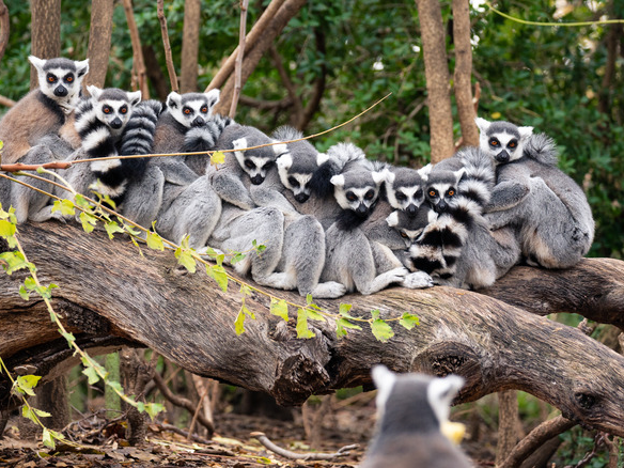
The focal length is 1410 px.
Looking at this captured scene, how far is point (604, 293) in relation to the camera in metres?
9.53

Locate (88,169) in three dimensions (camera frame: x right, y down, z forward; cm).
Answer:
(-141, -41, 893)

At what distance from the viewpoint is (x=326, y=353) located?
7.59 meters

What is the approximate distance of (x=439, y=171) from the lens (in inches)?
373

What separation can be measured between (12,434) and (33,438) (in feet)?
3.82

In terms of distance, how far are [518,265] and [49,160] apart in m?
3.44

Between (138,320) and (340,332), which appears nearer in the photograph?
(340,332)

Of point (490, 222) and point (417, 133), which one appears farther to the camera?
point (417, 133)

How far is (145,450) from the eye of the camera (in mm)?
10223

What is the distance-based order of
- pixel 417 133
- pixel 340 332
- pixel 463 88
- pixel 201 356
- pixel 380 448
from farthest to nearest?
pixel 417 133
pixel 463 88
pixel 201 356
pixel 340 332
pixel 380 448

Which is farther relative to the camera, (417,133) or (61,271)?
(417,133)

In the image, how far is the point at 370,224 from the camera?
31.3 feet

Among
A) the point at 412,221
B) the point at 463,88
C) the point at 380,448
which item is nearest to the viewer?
the point at 380,448

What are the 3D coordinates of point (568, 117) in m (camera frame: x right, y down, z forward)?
(2.65, -1.21, 14.59)

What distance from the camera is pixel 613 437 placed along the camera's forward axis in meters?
10.6

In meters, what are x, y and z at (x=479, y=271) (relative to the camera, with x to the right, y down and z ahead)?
(1.08, 0.24, 9.14)

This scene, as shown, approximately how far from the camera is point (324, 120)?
20.1 meters

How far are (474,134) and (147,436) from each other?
3.70 meters

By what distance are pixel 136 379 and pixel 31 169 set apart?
17.0 feet

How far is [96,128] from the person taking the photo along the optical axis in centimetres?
855

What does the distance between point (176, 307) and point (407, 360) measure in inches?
54.9

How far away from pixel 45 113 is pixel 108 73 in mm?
7317

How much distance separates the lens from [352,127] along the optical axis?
16.0m
